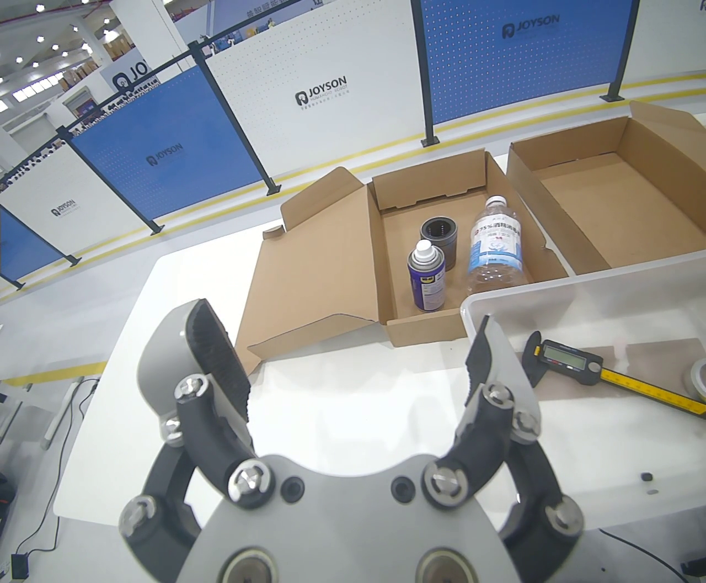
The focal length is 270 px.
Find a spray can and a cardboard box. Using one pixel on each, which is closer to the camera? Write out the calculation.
Spray can: pixel (427, 266), depth ≈ 31.0 cm
Cardboard box: pixel (332, 272), depth ≈ 41.9 cm
Depths: 31.0 < 41.9
Closer: spray can
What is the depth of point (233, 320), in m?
0.493
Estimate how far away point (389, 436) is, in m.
0.309
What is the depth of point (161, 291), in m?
0.622
